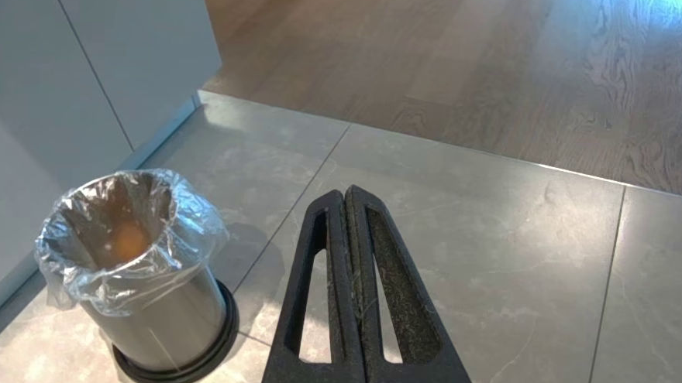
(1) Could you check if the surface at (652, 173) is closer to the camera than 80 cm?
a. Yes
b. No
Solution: b
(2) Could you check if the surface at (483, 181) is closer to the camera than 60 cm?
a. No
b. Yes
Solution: a
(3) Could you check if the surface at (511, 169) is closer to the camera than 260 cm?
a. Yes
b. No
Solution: a
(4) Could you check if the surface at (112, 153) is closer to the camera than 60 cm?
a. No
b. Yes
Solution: a
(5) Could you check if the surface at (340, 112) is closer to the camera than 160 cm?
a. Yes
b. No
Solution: a
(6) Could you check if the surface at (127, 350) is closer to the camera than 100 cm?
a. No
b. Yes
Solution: b
